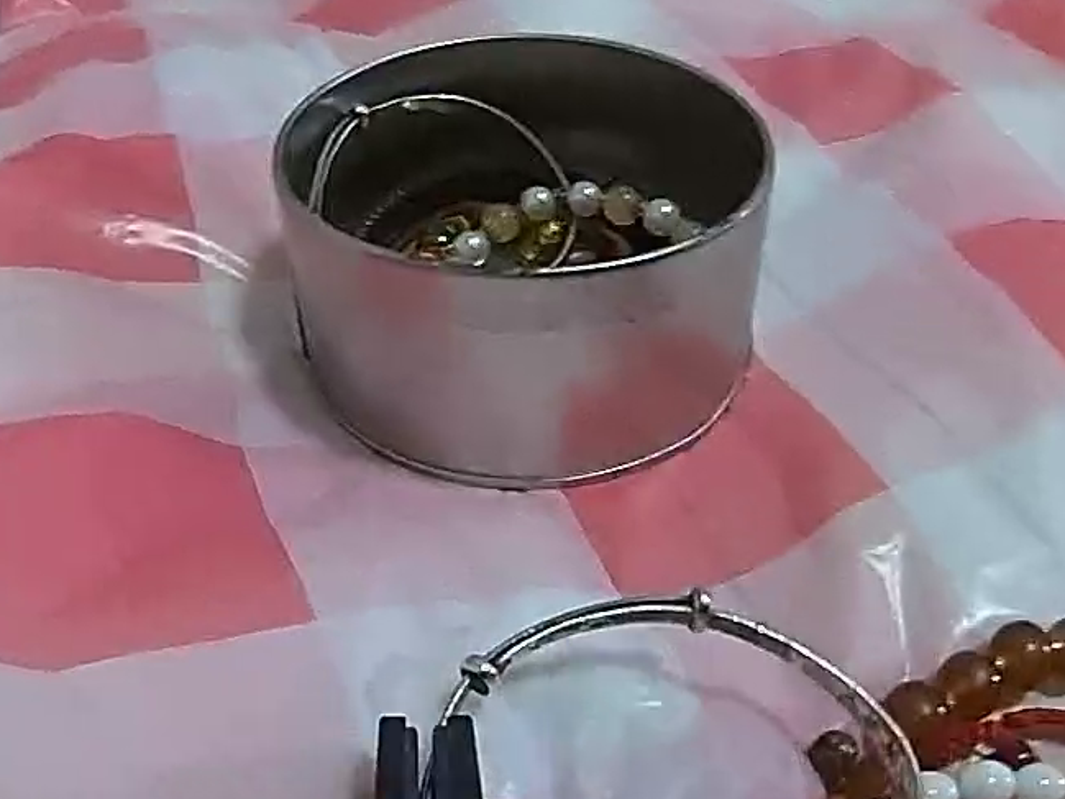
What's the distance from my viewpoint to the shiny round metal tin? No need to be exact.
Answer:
Approximately 6 inches.
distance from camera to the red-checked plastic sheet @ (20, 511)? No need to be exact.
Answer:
Approximately 6 inches.
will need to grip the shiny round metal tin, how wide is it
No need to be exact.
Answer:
Approximately 3 inches.
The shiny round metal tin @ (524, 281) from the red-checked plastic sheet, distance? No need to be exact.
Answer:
Approximately 3 inches.
